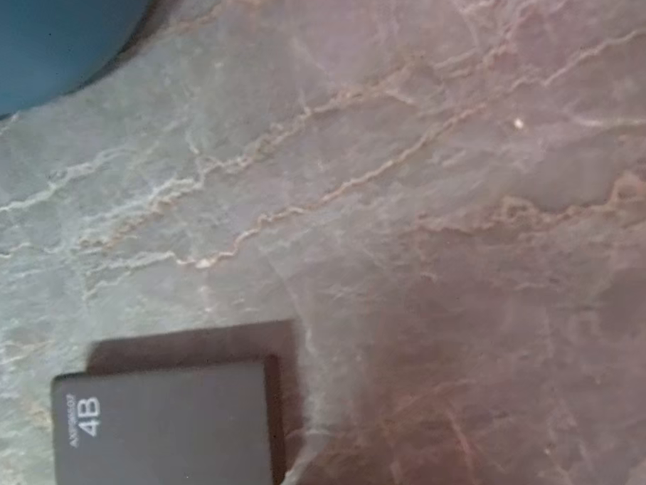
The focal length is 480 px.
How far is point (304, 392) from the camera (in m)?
0.10
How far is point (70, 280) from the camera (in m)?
0.11
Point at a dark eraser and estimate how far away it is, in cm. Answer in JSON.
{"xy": [158, 432], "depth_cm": 9.5}
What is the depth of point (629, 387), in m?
0.10
